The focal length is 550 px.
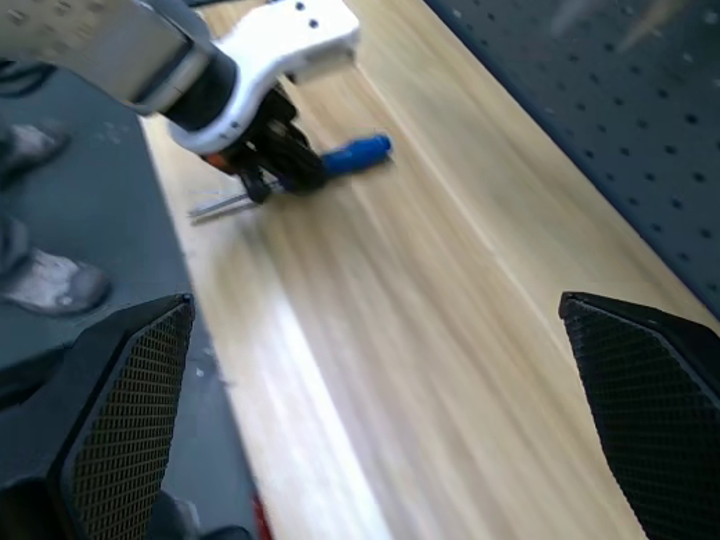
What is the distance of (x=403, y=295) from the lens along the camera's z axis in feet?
1.134

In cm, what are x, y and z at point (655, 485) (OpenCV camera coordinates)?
(4.2, 3.0, 8.0)

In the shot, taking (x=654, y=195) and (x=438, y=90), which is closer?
(x=654, y=195)

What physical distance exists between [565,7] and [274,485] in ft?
1.150

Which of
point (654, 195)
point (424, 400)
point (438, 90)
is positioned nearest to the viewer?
point (424, 400)

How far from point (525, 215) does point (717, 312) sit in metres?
0.126

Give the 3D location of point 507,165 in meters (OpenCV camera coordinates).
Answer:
(0.109, -0.077, 0.410)

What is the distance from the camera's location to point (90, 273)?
1.268 metres

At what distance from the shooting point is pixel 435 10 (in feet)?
1.755

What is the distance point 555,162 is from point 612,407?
0.351 m

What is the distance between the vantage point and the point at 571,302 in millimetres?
105

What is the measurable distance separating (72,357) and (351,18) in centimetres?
26.8

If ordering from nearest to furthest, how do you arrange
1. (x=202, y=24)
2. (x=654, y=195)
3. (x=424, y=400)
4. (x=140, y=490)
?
(x=140, y=490), (x=202, y=24), (x=424, y=400), (x=654, y=195)

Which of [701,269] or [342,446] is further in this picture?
[701,269]

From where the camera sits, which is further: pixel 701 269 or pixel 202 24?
pixel 701 269

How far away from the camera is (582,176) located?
403 millimetres

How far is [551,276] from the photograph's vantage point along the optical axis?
0.354 m

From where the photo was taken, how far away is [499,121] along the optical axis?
1.436 feet

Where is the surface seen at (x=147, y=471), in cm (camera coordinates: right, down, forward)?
(-3.1, 2.9, 7.7)

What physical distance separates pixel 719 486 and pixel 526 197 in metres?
0.341

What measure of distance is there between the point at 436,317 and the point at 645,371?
0.256 m

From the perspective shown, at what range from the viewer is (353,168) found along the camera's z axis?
0.398 meters

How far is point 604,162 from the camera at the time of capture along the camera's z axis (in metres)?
0.384
